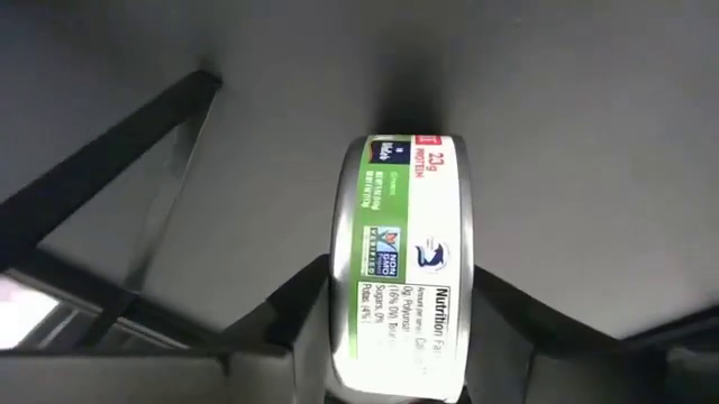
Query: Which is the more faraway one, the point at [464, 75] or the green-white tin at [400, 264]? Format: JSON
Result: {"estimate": "point at [464, 75]"}
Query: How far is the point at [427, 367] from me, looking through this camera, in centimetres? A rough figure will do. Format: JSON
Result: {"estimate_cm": 9}
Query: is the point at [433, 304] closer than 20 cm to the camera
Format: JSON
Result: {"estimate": true}
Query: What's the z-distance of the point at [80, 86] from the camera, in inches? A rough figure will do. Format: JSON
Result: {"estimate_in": 6}
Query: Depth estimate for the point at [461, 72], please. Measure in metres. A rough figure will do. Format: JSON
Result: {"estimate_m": 0.12}
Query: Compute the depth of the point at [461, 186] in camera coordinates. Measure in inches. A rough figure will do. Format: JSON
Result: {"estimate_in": 4}
